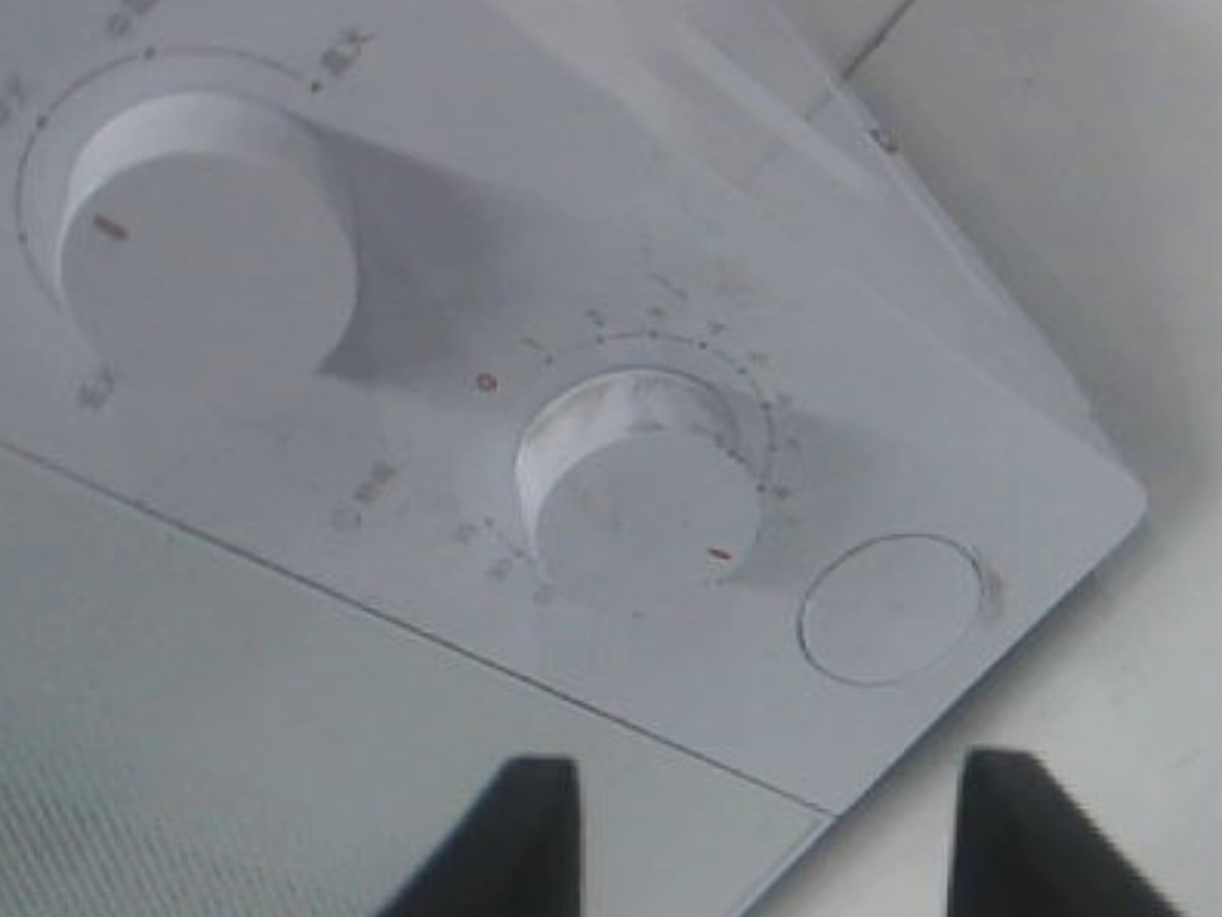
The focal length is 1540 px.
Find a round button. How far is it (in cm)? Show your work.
Pixel: (887, 609)
Opposite edges: (825, 674), (956, 543)
Span in pixels = √((956 − 825)² + (674 − 543)²) = 185 px
True span ≈ 3.6 cm
Depth = focal length × true span ÷ span in pixels = 1540 × 3.6 ÷ 185 = 30.0 cm
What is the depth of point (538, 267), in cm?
22.8
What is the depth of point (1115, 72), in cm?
38.9
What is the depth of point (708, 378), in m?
0.25
